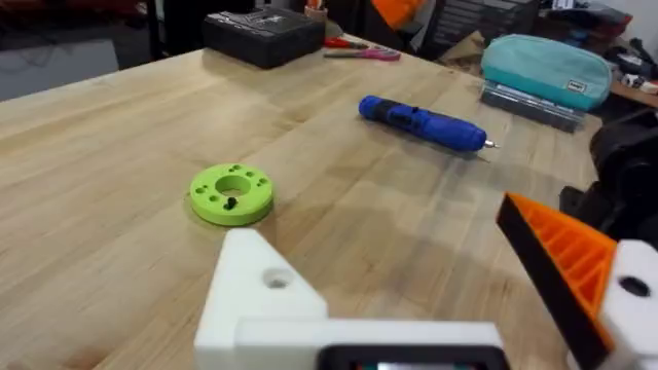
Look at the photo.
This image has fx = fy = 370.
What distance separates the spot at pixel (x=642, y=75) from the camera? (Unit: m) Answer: 1.381 m
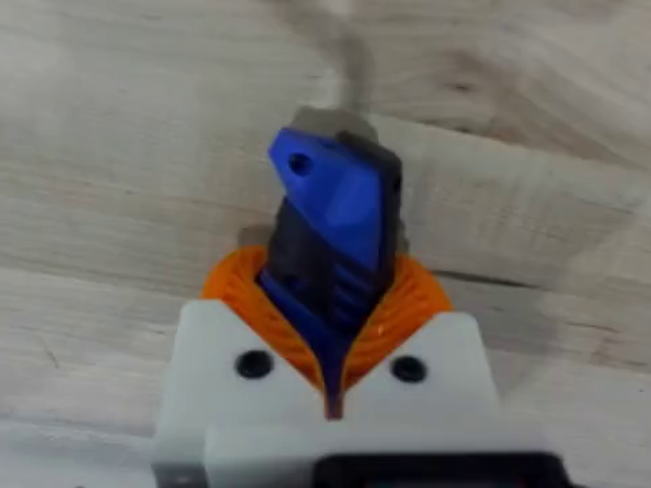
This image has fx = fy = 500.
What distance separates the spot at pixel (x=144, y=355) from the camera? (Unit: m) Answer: 0.225 m
